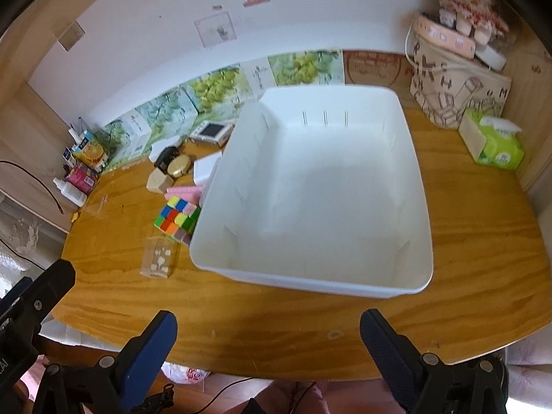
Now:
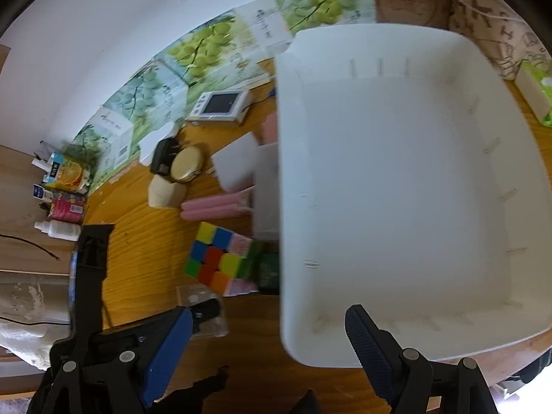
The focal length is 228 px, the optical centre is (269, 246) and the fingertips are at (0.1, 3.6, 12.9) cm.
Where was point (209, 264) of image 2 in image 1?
[169, 219]
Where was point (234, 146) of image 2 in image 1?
[209, 158]
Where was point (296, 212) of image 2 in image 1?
[223, 192]
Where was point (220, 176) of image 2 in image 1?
[195, 175]
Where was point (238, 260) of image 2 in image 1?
[186, 217]
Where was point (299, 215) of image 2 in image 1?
[225, 195]
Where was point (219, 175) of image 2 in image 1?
[194, 175]
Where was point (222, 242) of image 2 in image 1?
[181, 207]
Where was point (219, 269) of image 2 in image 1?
[174, 221]
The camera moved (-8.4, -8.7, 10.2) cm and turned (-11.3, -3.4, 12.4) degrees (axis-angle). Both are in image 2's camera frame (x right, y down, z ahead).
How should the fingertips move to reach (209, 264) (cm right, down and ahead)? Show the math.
Same point in image 1: (169, 219)
Lens distortion: small
Without the rotation = (169, 219) rotated by (11.3, 3.4, -12.4) degrees = (173, 195)
Disparity in y = 195 − 264 = -69 px
Pixels from centre = 195 − 246 = -51 px
Depth = (focal length × move down − pixels from centre × move ahead) / disparity = (228 × (-8.7) − (-51) × 10.2) / (-69) = (-1983.6 − (-520.2)) / (-69) = -1463.4 / (-69) = 21.2 cm
Right of the camera ≈ -5.8 cm
Down from the camera ≈ 1.7 cm
From the fingertips = (right, down, depth) − fingertips = (-5.8, 1.7, 21.2) − (0.1, 3.6, 12.9) = (-5.9, -1.9, 8.3) cm
Between the fingers? no
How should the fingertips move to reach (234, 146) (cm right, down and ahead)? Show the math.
Same point in image 1: (209, 158)
Lens distortion: too large to triangulate
Depth ≈ 24.1 cm
Right of the camera ≈ -4.0 cm
Down from the camera ≈ -11.4 cm
From the fingertips = (right, down, depth) − fingertips = (-4.0, -11.4, 24.1) − (0.1, 3.6, 12.9) = (-4.1, -15.0, 11.2) cm
Between the fingers? no
